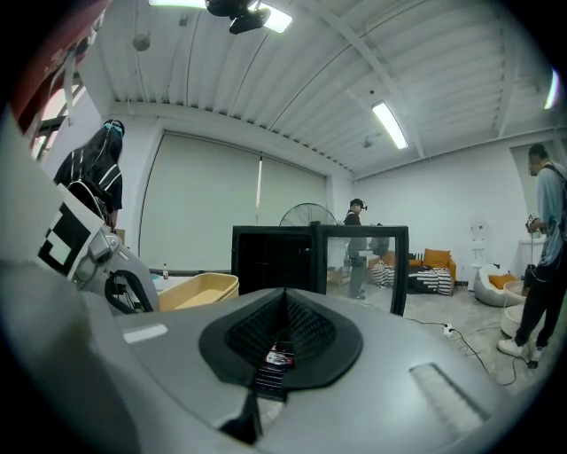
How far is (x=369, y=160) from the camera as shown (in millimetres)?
2826

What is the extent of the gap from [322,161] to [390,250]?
292.7 centimetres

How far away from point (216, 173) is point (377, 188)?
3.575 m

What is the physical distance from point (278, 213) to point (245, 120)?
1.738 meters

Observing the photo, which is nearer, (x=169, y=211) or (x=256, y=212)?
(x=169, y=211)

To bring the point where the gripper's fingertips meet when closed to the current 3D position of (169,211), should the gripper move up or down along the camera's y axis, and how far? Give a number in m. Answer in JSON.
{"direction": "up", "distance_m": 0.222}

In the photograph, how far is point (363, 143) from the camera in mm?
1914

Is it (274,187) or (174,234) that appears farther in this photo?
(274,187)

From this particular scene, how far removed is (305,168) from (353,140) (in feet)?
3.861

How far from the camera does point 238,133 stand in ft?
6.073

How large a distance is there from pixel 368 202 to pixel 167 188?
4138 millimetres

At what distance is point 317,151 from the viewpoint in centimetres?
273.3

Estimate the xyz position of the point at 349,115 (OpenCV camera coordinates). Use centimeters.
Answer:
(101.9, -171.9, 166.9)

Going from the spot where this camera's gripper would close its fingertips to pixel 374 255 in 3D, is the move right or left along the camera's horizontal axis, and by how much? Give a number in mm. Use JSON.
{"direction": "right", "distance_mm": 356}

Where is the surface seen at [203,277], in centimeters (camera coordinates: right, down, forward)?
(-17.7, 11.7, 25.1)

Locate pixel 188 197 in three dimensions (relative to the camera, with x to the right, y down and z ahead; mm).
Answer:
(-1399, -380, 1664)

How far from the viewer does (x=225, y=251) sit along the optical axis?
6.310 feet

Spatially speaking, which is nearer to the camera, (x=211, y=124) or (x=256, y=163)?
(x=211, y=124)

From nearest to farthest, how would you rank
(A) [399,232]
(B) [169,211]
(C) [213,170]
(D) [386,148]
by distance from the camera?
(A) [399,232] < (B) [169,211] < (C) [213,170] < (D) [386,148]

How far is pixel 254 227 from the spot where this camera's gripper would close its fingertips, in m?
0.481

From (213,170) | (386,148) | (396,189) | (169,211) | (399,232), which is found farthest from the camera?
(396,189)

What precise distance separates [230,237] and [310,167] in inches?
87.40

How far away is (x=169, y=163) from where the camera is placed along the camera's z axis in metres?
1.507

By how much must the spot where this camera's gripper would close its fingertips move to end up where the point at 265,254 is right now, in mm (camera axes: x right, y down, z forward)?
(-99, 107, 584)

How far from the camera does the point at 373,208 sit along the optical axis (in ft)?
9.859

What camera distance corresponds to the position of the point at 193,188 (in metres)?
1.707

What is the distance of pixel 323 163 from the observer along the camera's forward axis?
291.8 cm
